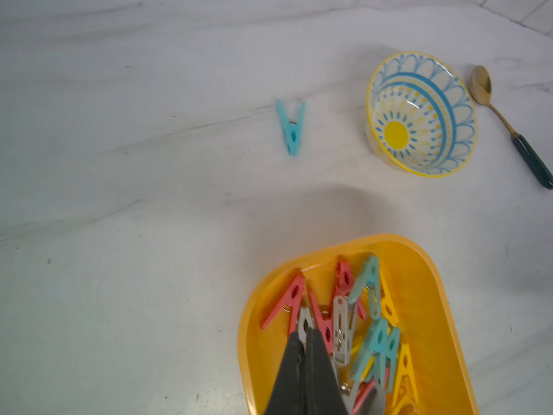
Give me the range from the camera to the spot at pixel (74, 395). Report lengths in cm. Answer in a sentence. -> The spot at pixel (74, 395) has a depth from the camera of 19.3 centimeters.
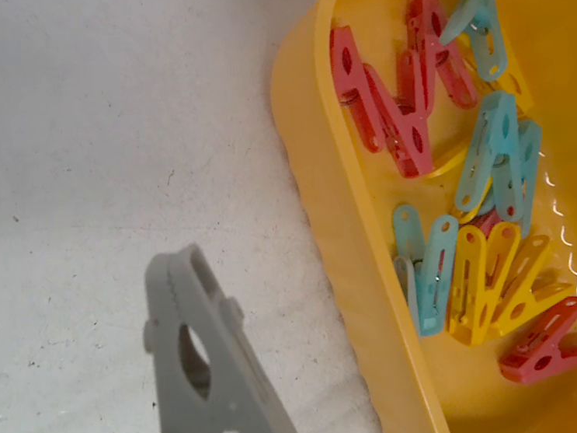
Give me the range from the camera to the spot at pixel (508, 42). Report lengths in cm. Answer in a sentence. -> The spot at pixel (508, 42) has a depth from the camera of 29.4 centimeters.
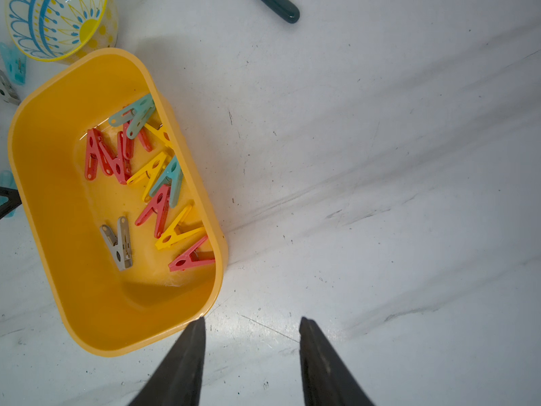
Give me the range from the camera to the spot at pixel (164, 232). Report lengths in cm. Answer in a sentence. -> The spot at pixel (164, 232) has a depth from the camera of 25.1 centimeters.
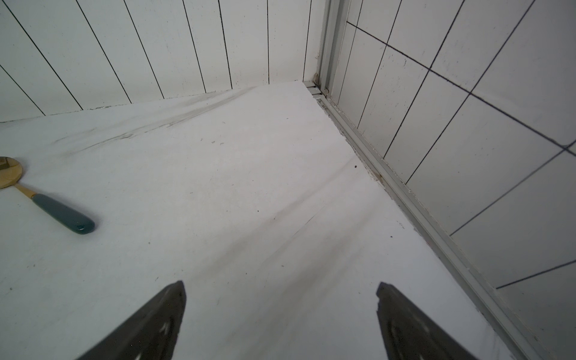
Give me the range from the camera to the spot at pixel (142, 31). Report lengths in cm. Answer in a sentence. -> The spot at pixel (142, 31) has a depth from the camera of 32.4 centimeters.
